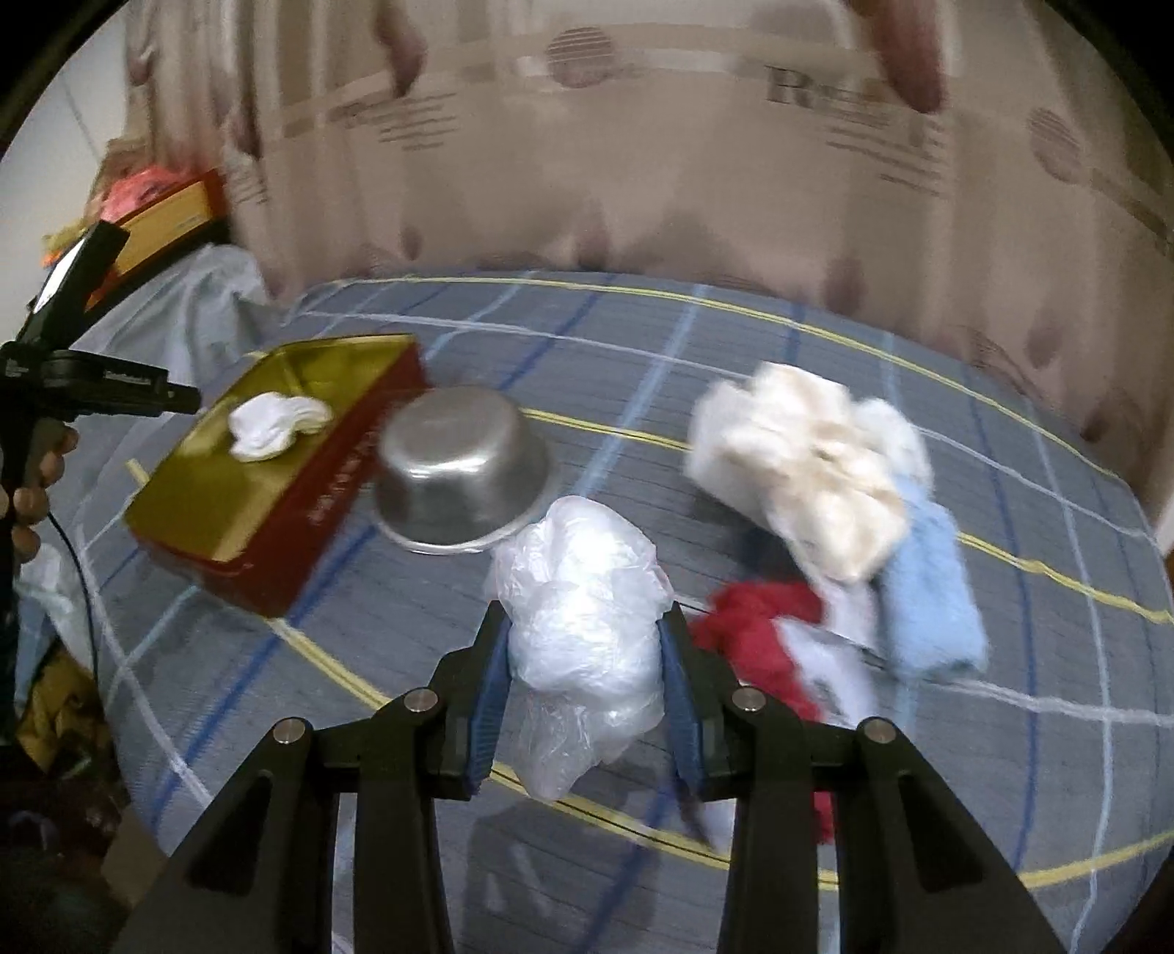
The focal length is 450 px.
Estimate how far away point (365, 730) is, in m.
0.070
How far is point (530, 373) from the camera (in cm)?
36.1
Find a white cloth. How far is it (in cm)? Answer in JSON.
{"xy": [266, 425], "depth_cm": 28.9}
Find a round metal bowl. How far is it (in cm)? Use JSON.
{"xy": [467, 472], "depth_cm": 23.6}
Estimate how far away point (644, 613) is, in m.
0.105
